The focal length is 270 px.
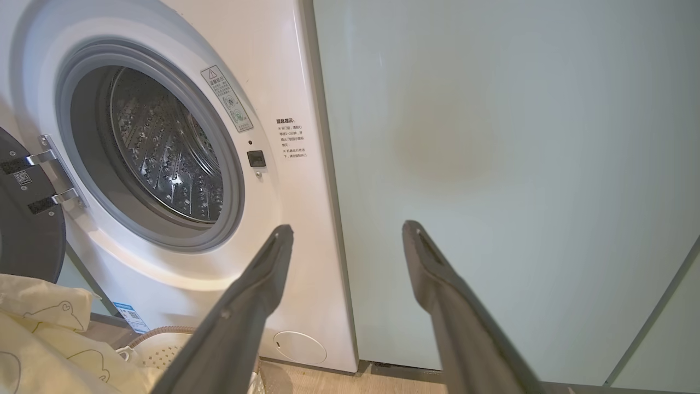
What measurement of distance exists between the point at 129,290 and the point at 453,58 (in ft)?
2.457

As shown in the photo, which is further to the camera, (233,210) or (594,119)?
(233,210)

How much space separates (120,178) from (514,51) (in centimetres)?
66.1

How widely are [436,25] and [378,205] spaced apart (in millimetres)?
199

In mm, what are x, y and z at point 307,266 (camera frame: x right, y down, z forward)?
(-68, 105, 417)

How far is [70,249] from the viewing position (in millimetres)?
542

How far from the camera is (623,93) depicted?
0.230m

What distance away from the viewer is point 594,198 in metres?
0.282

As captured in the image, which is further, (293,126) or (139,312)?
(139,312)

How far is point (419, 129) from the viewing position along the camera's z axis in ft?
0.927

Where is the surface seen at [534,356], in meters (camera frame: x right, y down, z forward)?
(0.296, 0.255, 0.422)

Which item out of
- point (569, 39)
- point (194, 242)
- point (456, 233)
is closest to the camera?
point (569, 39)

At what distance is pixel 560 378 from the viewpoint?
438 mm

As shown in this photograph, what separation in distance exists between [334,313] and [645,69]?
49.1 centimetres

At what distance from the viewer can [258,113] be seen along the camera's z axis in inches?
12.14

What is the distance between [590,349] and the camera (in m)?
0.394

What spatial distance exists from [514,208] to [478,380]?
0.295 metres

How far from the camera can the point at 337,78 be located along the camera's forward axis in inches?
10.81

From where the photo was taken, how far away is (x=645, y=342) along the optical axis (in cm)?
36.6

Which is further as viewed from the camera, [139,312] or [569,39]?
[139,312]

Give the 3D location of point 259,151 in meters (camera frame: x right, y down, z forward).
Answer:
(-0.122, -0.063, 0.352)

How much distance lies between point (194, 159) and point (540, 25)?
1.662ft

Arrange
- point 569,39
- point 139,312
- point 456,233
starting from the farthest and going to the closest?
point 139,312
point 456,233
point 569,39
